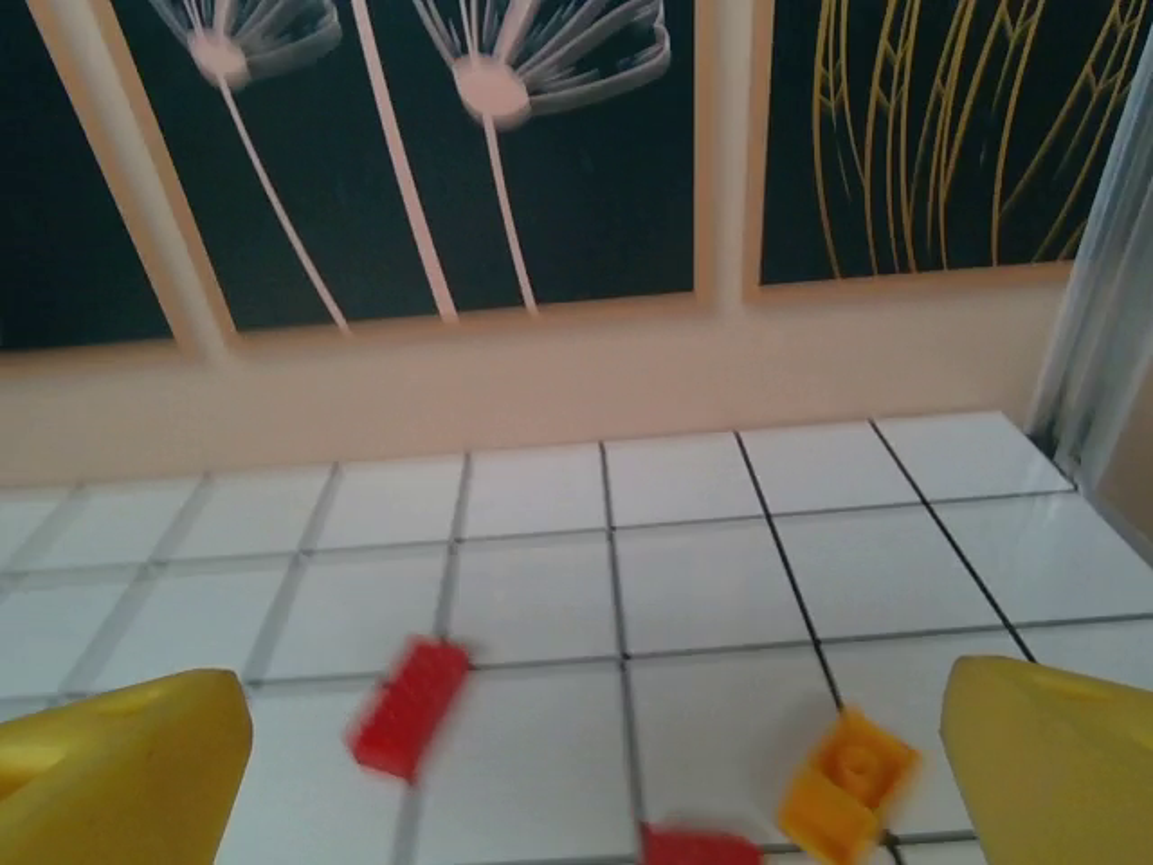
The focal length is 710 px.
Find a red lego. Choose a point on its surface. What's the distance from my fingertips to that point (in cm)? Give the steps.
Where the fingertips would meet: pixel (591, 702), depth: about 9.3 cm
Red lego: pixel (393, 728), depth: about 32.5 cm
Forward = object depth - fingertip depth = 32.5 - 9.3 = 23.2 cm
Right of the fingertips: about -8.6 cm
Down from the fingertips: about 9.8 cm
Distance = sqrt(forward^2 + right^2 + down^2) = sqrt(23.2^2 + (-8.6)^2 + 9.8^2) = 26.6 cm
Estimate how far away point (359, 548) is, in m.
0.456
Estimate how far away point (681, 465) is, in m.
0.500
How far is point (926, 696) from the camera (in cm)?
33.5
